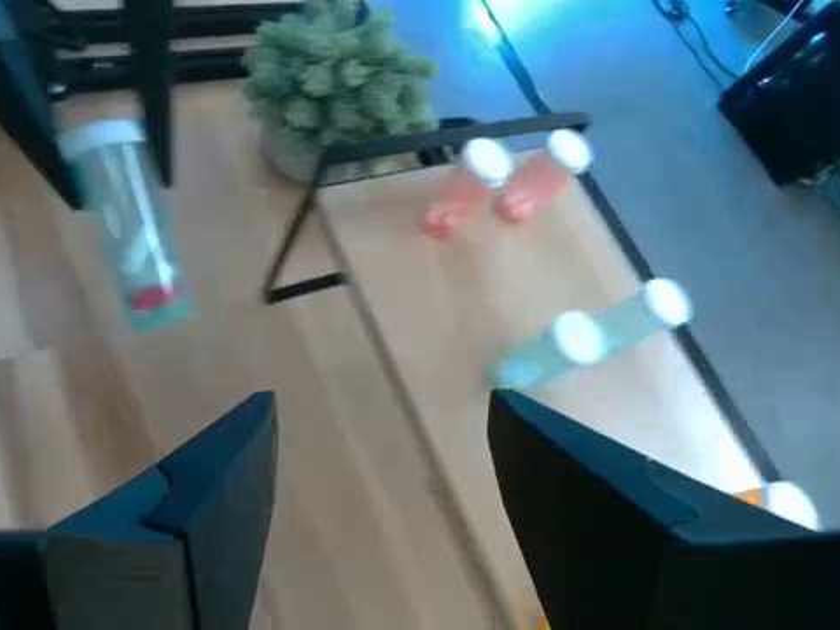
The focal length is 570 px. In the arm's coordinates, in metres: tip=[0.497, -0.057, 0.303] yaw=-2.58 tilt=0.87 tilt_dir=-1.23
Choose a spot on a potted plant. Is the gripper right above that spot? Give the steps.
Potted plant: at (336, 81)
Spot straight below the gripper: (231, 550)
Gap right in the picture: about 0.034 m
Gap up in the picture: about 0.304 m
Picture right, in the arm's axes = (cos(yaw), sin(yaw)) = (cos(-2.58), sin(-2.58)) = (-0.846, -0.533)
Picture up, in the arm's axes = (-sin(yaw), cos(yaw)) = (0.533, -0.846)
Move = gap right * picture right + gap up * picture up = 0.034 * (-0.846, -0.533) + 0.304 * (0.533, -0.846) = (0.133, -0.275) m
Target = tip + move = (0.497, -0.057) + (0.133, -0.275) = (0.630, -0.332) m
Length of the move = sqrt(0.133^2 + (-0.275)^2) = 0.305 m
Lined up (within 0.02 m)? 0.305 >= 0.02, so no
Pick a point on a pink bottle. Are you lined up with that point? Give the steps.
Pink bottle: at (559, 163)
Spot straight below the gripper: (231, 550)
Gap right in the picture: about 0.145 m
Gap up in the picture: about 0.189 m
Picture right, in the arm's axes = (cos(yaw), sin(yaw)) = (cos(-2.58), sin(-2.58)) = (-0.846, -0.533)
Picture up, in the arm's axes = (-sin(yaw), cos(yaw)) = (0.533, -0.846)
Move = gap right * picture right + gap up * picture up = 0.145 * (-0.846, -0.533) + 0.189 * (0.533, -0.846) = (-0.022, -0.237) m
Target = tip + move = (0.497, -0.057) + (-0.022, -0.237) = (0.475, -0.294) m
Length of the move = sqrt((-0.022)^2 + (-0.237)^2) = 0.238 m
Lined up (within 0.02 m)? 0.238 >= 0.02, so no
